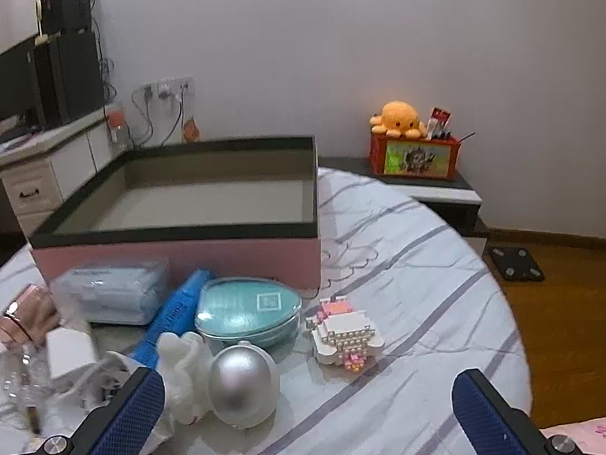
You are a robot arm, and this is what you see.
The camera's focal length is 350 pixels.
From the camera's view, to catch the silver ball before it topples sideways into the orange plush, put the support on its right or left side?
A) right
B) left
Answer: A
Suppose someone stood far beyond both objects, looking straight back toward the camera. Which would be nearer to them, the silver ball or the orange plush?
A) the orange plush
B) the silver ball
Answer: A
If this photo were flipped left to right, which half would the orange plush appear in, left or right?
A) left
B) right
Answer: A
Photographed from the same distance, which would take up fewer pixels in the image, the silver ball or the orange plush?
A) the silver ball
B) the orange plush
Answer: A
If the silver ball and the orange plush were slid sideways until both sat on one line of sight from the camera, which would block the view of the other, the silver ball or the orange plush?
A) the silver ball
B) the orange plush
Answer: A
